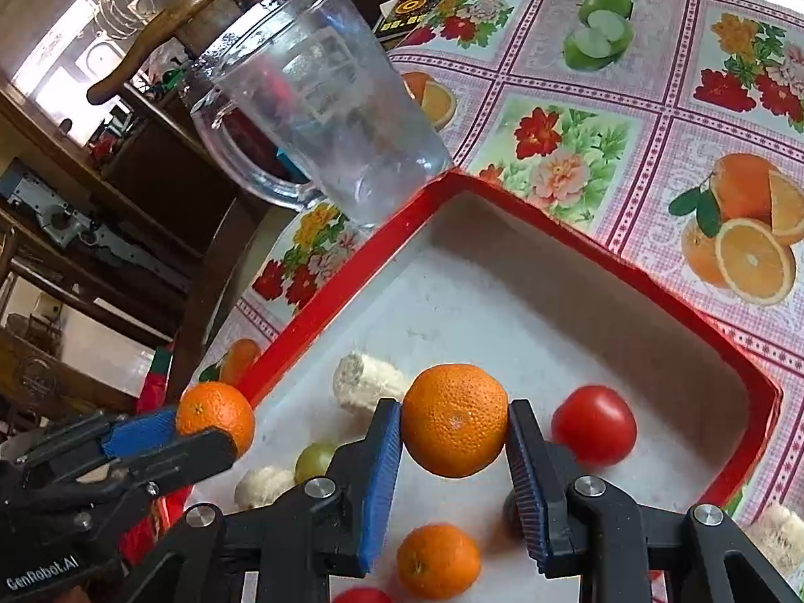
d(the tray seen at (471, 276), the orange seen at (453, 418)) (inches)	4.6
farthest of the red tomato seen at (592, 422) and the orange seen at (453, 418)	red tomato
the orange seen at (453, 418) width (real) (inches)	1.2
